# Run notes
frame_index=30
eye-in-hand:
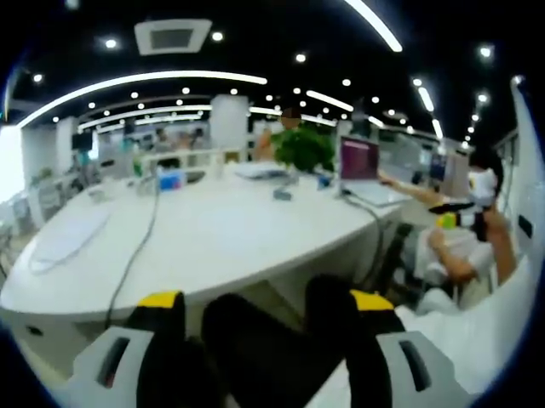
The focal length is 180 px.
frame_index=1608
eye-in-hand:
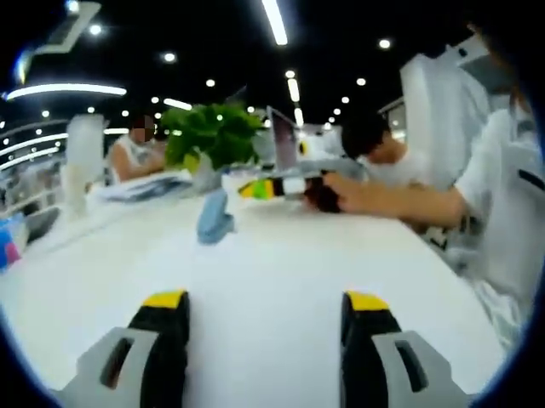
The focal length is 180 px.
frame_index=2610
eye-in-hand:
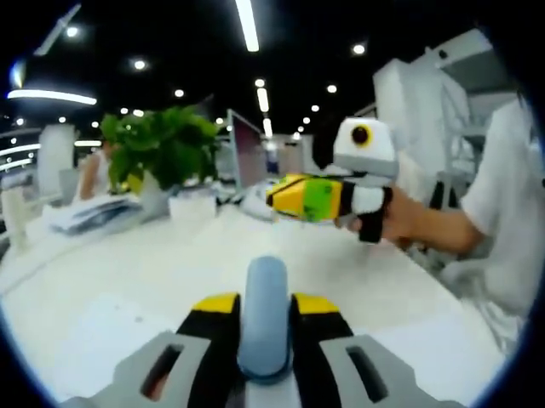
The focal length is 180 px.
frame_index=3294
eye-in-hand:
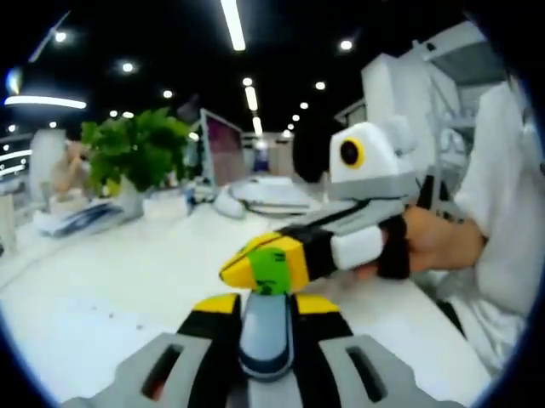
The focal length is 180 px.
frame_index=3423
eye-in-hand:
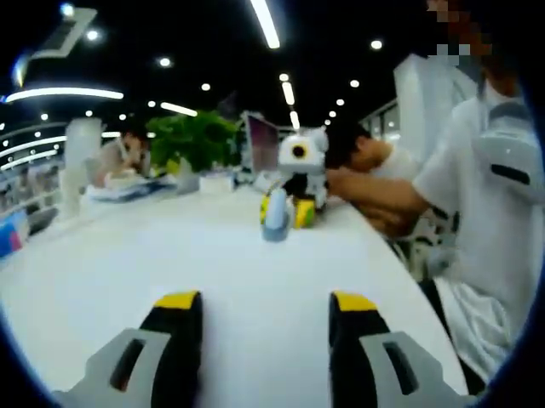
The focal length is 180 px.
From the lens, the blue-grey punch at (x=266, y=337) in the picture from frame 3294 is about 6.3 centimeters away.
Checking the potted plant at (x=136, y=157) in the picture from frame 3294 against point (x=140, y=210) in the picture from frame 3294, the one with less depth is the potted plant at (x=136, y=157) in the picture from frame 3294.
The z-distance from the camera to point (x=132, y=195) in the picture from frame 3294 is 32.3 centimeters.
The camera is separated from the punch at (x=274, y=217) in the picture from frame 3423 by 20.9 centimeters.
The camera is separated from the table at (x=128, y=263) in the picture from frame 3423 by 14.2 centimeters.
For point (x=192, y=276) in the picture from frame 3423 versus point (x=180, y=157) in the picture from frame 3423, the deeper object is point (x=180, y=157) in the picture from frame 3423.
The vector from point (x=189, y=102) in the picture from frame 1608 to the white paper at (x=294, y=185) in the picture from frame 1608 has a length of 562.8 centimeters.
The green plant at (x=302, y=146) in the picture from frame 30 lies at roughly 79.2 centimeters from the camera.
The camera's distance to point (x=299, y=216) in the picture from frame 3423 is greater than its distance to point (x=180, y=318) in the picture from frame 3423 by 16.2 centimeters.
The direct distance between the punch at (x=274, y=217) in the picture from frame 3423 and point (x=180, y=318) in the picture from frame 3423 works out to 15.4 centimeters.
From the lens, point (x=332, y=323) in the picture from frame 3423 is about 8.7 centimeters away.
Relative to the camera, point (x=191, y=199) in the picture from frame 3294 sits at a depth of 42.4 centimeters.
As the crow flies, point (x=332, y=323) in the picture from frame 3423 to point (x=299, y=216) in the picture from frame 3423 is 15.7 centimeters.
